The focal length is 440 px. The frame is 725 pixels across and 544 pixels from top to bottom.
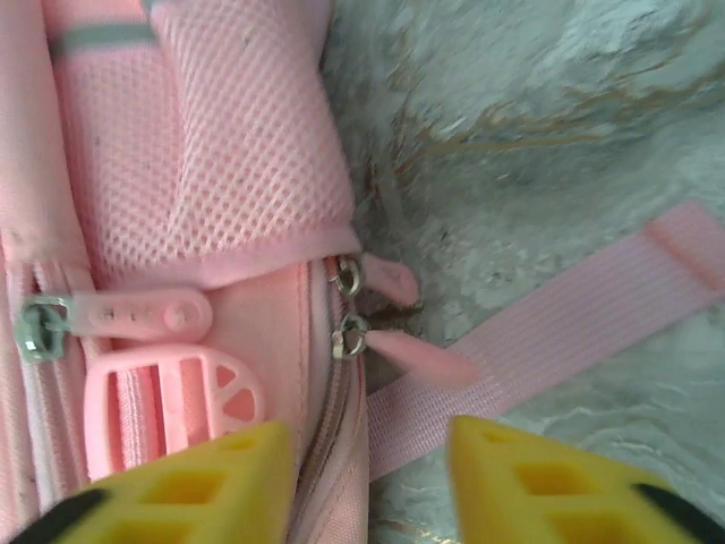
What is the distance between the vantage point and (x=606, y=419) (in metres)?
0.123

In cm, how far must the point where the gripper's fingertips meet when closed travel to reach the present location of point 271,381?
3.0

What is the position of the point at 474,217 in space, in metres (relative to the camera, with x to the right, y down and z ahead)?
(0.036, -0.018, 0.147)

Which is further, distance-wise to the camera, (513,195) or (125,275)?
(513,195)

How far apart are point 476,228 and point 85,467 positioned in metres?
0.126

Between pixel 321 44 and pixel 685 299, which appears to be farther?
pixel 321 44

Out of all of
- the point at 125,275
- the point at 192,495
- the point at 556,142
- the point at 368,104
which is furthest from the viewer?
the point at 368,104

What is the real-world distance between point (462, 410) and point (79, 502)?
0.109 meters

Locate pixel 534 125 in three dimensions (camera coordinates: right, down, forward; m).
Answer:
(0.054, -0.046, 0.140)

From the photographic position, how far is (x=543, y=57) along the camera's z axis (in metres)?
0.140

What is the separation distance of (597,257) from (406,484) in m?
0.096

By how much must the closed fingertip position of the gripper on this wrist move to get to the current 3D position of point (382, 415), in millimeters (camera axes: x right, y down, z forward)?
(5, 15, 62)

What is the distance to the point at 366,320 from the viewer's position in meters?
0.162

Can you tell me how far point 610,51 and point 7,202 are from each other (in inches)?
6.60

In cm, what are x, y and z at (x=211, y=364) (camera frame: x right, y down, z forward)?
(-3.6, 2.2, 10.3)

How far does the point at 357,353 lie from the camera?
12.2 cm

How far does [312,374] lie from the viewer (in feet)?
0.377

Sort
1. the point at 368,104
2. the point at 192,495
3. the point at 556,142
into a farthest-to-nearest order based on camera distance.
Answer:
the point at 368,104 → the point at 556,142 → the point at 192,495

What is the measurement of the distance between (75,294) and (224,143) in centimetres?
5.1

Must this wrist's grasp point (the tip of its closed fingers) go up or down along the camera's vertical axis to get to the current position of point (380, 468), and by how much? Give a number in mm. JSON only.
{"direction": "down", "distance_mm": 34}

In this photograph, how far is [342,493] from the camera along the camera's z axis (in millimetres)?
124

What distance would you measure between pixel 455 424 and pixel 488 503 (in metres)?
0.021

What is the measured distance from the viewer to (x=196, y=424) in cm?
10.1

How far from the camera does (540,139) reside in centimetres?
13.8

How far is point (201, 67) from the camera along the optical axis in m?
0.116

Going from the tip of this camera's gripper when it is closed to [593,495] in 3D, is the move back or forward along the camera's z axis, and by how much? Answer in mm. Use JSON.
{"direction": "back", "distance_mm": 33}

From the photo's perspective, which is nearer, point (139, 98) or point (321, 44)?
point (139, 98)
